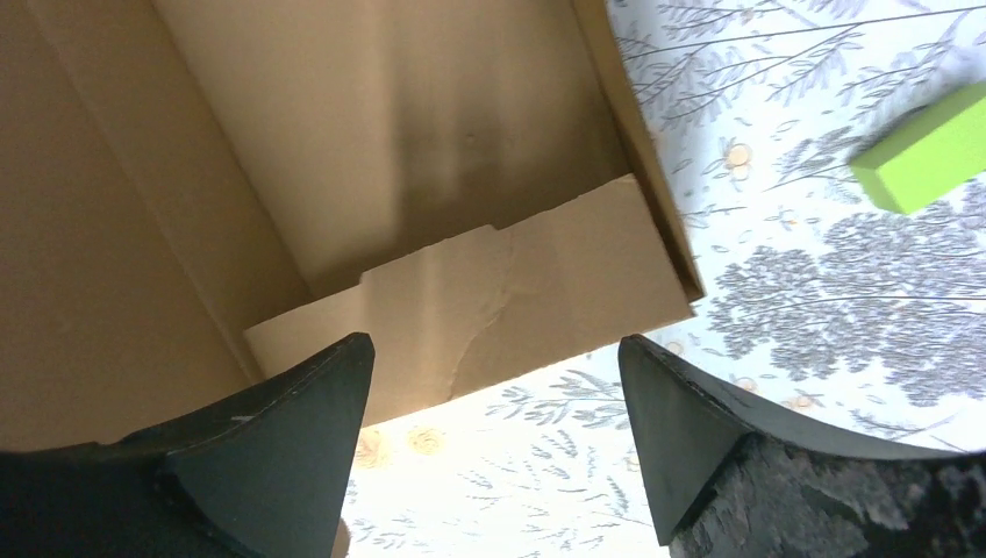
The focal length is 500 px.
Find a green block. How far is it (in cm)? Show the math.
Position in the image: (929, 156)
Edge pixels: (913, 118), (955, 186)
Size in pixels = sqrt((955 - 913)^2 + (186 - 118)^2) = 80 px
True size ≈ 3.3 cm
Depth = focal length * true size / size in pixels = 500 * 3.3 / 80 = 20.6 cm
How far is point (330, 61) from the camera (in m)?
0.234
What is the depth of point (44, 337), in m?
0.149
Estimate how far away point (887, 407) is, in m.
0.248
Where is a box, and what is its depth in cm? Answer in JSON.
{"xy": [306, 167], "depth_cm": 25.1}
